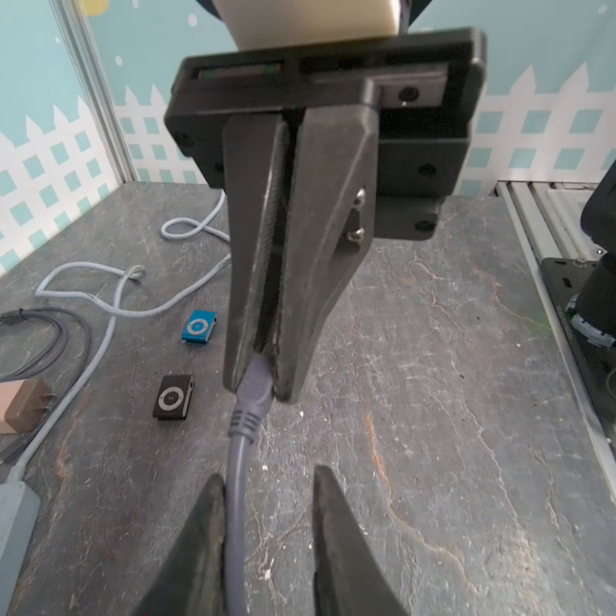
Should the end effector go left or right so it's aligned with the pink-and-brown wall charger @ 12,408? Left
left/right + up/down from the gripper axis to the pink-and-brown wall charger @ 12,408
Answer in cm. Left 22.6 centimeters / down 13.2 centimeters
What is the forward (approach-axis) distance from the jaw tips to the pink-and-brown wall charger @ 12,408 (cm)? About 17.0 centimeters
